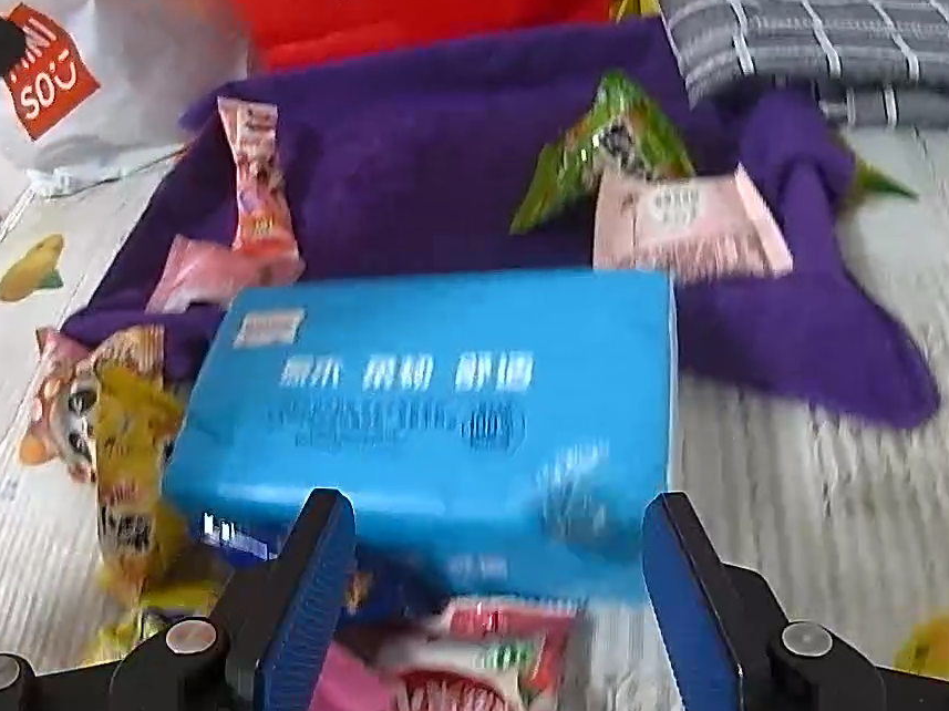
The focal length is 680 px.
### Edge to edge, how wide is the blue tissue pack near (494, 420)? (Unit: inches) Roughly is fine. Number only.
3

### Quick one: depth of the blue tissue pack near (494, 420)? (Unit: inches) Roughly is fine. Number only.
7

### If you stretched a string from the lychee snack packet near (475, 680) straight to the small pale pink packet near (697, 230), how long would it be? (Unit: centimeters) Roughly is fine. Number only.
18

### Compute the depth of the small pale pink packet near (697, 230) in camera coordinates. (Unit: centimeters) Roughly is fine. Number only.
26

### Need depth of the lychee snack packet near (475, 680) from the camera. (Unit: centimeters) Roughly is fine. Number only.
17

